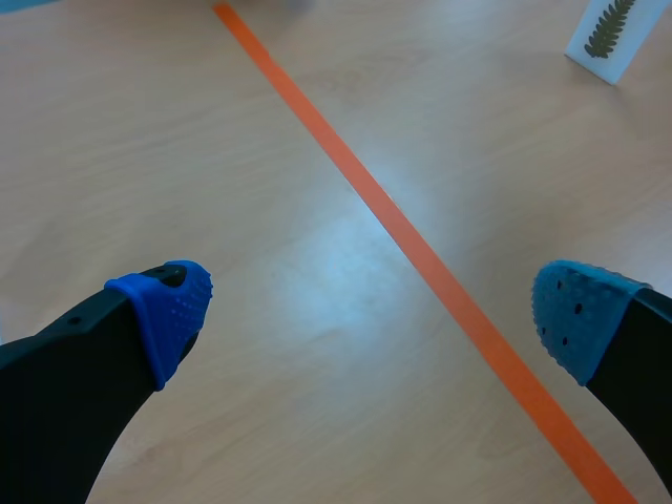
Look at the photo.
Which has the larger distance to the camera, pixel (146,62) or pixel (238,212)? pixel (146,62)
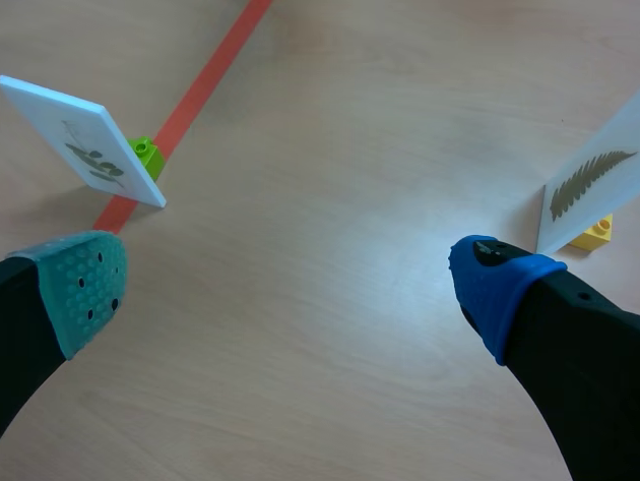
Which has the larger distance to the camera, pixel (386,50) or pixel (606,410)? pixel (386,50)
